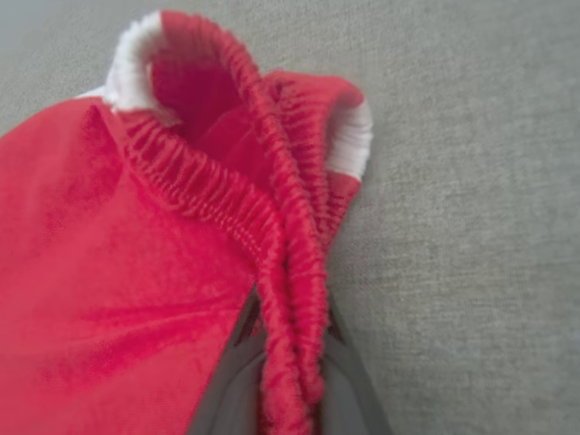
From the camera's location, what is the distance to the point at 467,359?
0.255 feet

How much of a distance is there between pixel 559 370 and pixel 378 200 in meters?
0.052

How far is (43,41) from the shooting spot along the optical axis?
0.895 feet

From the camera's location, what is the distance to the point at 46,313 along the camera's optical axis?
122mm

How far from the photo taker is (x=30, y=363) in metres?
0.119

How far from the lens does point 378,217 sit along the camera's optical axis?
0.317 feet

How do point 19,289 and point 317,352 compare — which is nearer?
point 317,352

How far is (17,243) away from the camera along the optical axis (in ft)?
0.446

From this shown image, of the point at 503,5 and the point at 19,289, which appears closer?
the point at 503,5

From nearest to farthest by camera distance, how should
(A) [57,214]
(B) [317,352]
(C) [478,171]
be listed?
(B) [317,352] → (C) [478,171] → (A) [57,214]

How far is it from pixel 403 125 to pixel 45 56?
271 millimetres

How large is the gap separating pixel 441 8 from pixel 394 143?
46mm

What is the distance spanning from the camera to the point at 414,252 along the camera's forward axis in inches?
3.54

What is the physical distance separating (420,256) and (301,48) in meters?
0.085

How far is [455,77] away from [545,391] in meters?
0.077

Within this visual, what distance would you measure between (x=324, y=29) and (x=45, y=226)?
0.120 m

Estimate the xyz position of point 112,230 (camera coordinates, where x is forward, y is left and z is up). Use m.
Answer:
(0.119, 0.057, -0.004)

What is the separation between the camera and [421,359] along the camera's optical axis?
0.082 m

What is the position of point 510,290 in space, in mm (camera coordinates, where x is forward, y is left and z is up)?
(79, -46, -15)

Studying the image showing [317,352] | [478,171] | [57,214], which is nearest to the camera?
[317,352]

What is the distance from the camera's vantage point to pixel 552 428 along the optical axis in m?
0.068

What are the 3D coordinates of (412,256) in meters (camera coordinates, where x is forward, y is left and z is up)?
(0.090, -0.029, -0.009)

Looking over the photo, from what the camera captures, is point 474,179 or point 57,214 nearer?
point 474,179
